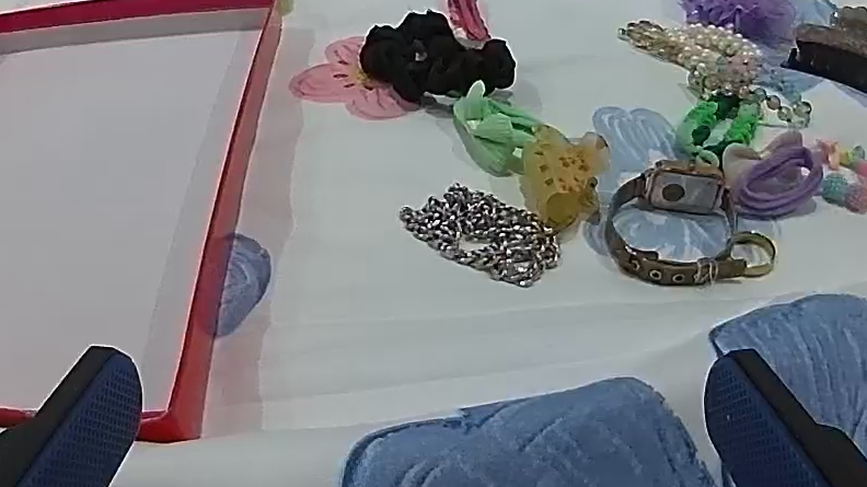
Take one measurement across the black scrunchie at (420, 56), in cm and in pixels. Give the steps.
Actual size ≈ 7.7 cm
Edges: (360, 65), (506, 44)
Size in the image = √((506 - 360)² + (65 - 44)²) = 148 px
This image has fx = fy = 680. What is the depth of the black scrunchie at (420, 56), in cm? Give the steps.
Depth = focal length × actual size / size in the image = 680 × 7.7 / 148 = 35.4 cm
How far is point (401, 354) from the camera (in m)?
0.22
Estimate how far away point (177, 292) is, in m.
0.24
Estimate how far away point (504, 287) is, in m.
0.25
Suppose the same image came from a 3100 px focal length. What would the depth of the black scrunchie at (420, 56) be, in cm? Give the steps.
Depth = focal length × actual size / size in the image = 3100 × 7.7 / 148 = 161.3 cm
